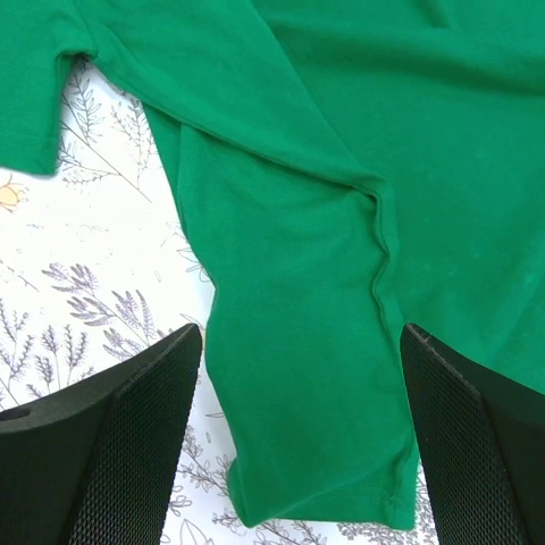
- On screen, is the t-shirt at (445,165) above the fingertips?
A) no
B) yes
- B
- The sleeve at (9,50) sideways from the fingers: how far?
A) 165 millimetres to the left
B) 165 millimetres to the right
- A
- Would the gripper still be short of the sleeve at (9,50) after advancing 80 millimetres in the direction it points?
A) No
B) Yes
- B
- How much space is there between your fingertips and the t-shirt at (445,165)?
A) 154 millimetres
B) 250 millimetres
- A
